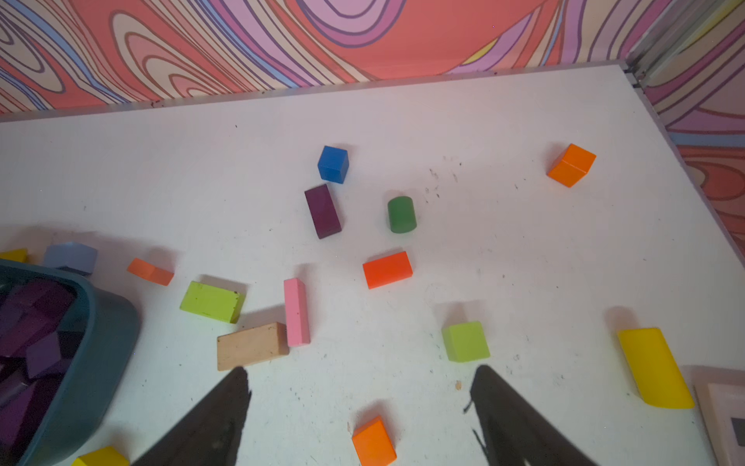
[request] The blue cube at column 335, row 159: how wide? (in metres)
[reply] 0.036 m
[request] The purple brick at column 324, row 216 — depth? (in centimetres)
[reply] 31.3 cm
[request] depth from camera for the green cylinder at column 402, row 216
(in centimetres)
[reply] 29.5 cm
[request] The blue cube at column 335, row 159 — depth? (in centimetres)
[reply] 32.6 cm
